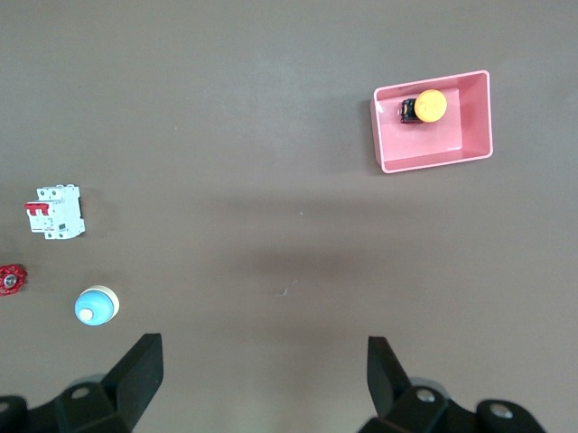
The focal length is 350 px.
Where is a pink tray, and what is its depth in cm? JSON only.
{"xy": [461, 137], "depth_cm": 51.1}
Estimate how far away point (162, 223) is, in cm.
55.5
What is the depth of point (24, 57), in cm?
50.8
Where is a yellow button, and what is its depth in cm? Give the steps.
Pixel: (430, 105)
Opposite edges: (430, 89), (430, 122)
Span in the image = 122 - 89 = 33 px
Actual span ≈ 3.9 cm
Depth = focal length × actual span / span in the image = 350 × 3.9 / 33 = 41.4 cm
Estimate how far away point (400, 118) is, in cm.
50.7
